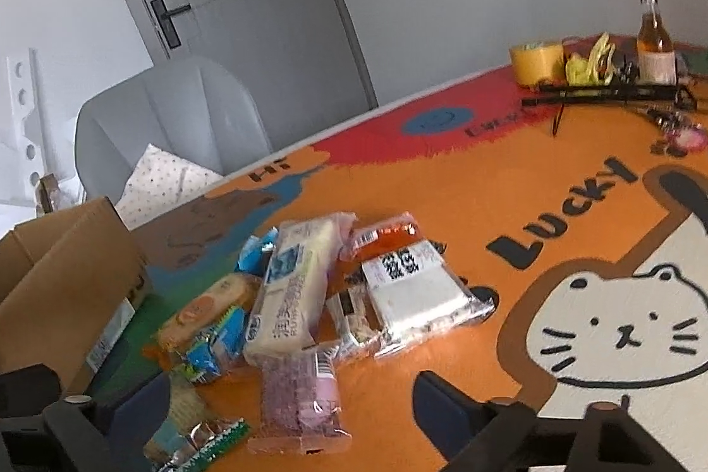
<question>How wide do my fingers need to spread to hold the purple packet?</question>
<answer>The purple packet is roughly 4.2 cm across.</answer>
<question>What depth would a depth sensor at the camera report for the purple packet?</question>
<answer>The purple packet is at a depth of 23.2 cm.</answer>
